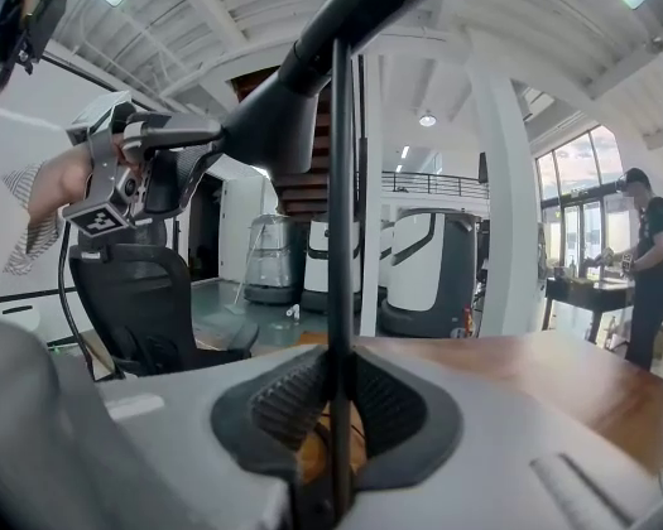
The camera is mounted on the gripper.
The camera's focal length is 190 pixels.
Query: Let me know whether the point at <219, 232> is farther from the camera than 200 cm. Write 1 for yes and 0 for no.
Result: 1
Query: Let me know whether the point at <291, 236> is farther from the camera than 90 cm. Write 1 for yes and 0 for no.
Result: 1
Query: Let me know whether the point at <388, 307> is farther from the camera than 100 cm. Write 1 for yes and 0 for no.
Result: 1
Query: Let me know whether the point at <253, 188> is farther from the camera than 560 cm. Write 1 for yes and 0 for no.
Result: 0
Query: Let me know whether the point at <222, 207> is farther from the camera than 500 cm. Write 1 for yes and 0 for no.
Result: 0
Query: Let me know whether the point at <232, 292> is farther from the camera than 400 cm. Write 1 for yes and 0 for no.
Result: 0
